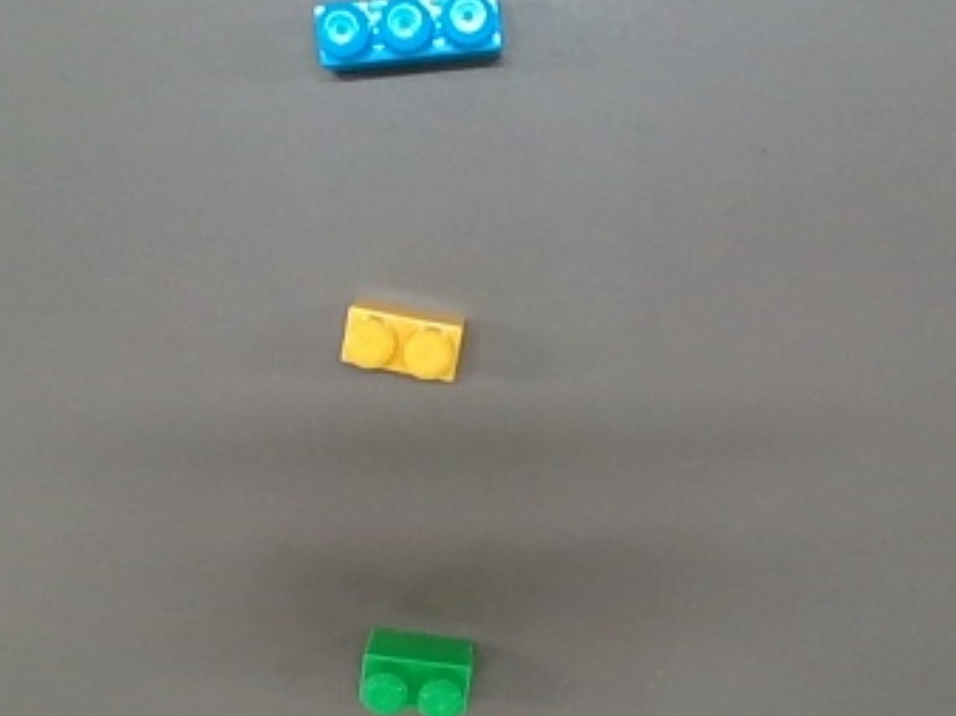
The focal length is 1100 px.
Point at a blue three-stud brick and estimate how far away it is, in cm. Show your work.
Pixel: (431, 26)
Opposite edges: (318, 39), (501, 21)
Size in the image = sqrt((501 - 318)^2 + (39 - 21)^2) = 184 px
True size ≈ 9.3 cm
Depth = focal length * true size / size in the image = 1100 * 9.3 / 184 = 55.6 cm
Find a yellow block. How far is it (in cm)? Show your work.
Pixel: (388, 338)
Opposite edges: (346, 331), (461, 352)
Size in the image = sqrt((461 - 346)^2 + (352 - 331)^2) = 117 px
True size ≈ 6.2 cm
Depth = focal length * true size / size in the image = 1100 * 6.2 / 117 = 58.3 cm
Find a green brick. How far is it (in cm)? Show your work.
Pixel: (420, 672)
Opposite edges: (364, 669), (471, 683)
Size in the image = sqrt((471 - 364)^2 + (683 - 669)^2) = 108 px
True size ≈ 6.2 cm
Depth = focal length * true size / size in the image = 1100 * 6.2 / 108 = 63.1 cm
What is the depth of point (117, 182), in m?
0.612
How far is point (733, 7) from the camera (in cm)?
58.9
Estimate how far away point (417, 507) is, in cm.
65.1
